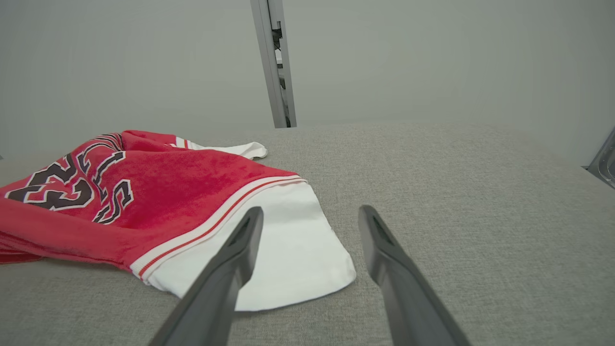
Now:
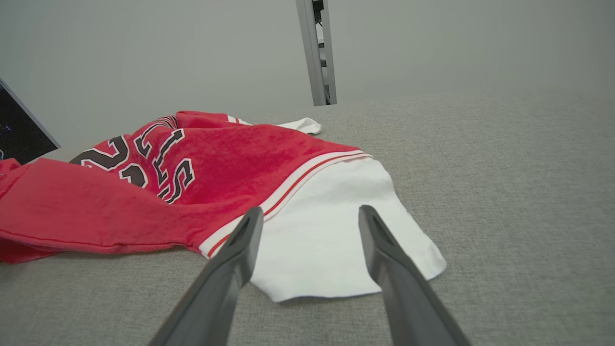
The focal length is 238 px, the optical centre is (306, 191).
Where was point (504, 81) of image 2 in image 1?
[444, 110]
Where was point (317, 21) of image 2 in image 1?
[276, 46]
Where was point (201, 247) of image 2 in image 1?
[132, 266]
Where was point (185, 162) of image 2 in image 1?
[124, 183]
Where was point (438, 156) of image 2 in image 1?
[365, 182]
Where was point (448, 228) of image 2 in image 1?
[361, 248]
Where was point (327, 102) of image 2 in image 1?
[288, 121]
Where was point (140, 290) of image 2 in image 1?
[67, 313]
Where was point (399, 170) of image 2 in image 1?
[330, 195]
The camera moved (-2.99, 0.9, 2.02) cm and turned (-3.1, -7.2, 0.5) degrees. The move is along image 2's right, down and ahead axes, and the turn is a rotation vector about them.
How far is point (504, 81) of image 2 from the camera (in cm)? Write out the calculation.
Match in image 1: (444, 110)
Lens distortion: too large to triangulate
Estimated depth ~ 56.9 cm
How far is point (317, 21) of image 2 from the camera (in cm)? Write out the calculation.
Match in image 1: (276, 46)
Lens distortion: small
Corrected for the turn = (276, 46) rotated by (3.1, 7.2, -0.5) degrees = (304, 29)
Disparity in x = 304 - 317 = -13 px
Pixels from centre = 304 - 306 = -2 px
Depth = (focal length * move right - pixels from centre * move ahead) / disparity = (238 * (-2.99) - (-2) * 2.02) / (-13) = (-711.62 - (-4.04)) / (-13) = -707.58 / (-13) = 54.4 cm
